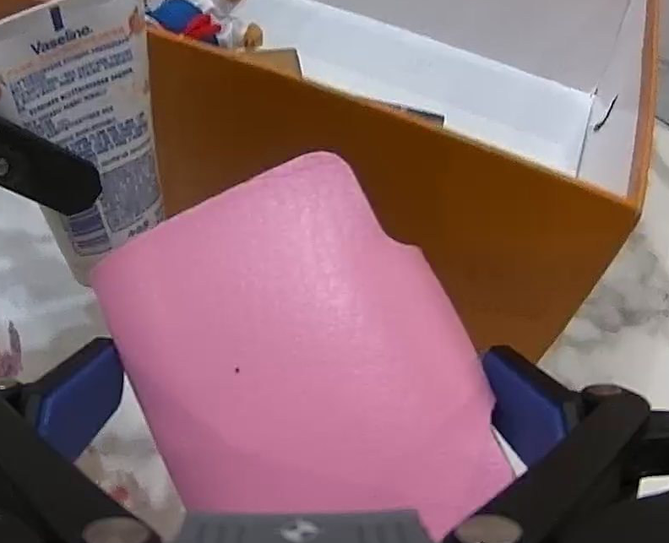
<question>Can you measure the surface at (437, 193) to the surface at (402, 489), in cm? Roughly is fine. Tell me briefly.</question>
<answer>Somewhere around 11 cm.</answer>
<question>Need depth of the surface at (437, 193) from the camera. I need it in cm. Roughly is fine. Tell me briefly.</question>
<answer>I'd say 19 cm.</answer>
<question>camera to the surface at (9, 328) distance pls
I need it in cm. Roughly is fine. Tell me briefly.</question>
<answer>26 cm from the camera.</answer>
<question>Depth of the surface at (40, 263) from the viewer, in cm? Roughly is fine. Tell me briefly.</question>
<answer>Looks like 28 cm.</answer>
